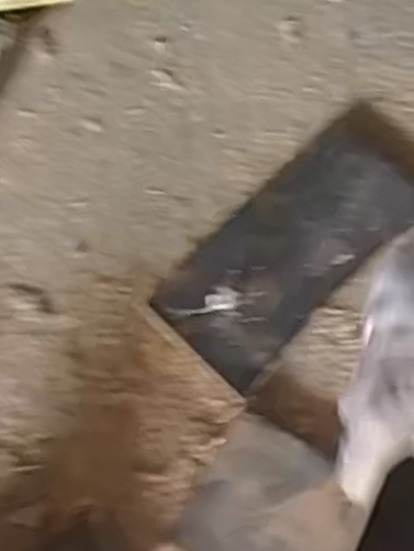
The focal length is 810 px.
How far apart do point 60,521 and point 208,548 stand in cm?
8.7

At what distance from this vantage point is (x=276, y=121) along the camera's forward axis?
53.4cm

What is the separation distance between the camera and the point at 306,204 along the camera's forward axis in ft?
1.65

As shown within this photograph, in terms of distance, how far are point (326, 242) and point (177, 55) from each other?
0.17 meters

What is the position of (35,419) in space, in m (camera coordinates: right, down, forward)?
(-0.102, 0.086, 0.484)

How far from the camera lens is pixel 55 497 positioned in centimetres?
47.0

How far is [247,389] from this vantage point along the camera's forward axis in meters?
0.47

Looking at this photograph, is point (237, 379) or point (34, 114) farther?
point (34, 114)

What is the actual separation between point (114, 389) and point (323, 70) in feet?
0.82

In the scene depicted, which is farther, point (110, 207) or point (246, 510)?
point (110, 207)

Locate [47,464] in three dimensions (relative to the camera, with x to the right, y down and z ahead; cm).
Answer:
(-9.4, 11.2, 47.7)

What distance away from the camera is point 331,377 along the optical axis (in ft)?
1.59

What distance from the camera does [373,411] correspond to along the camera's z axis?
316 mm

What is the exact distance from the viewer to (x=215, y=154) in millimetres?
530

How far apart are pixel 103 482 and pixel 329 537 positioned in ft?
0.44

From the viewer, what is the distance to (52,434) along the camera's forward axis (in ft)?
1.58

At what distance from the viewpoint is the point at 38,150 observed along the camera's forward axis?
0.54 m

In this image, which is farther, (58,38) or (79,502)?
(58,38)

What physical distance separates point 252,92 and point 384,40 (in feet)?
0.32

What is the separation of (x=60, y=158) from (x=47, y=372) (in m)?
0.14

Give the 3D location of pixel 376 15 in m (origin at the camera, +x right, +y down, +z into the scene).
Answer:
(0.115, -0.176, 0.549)
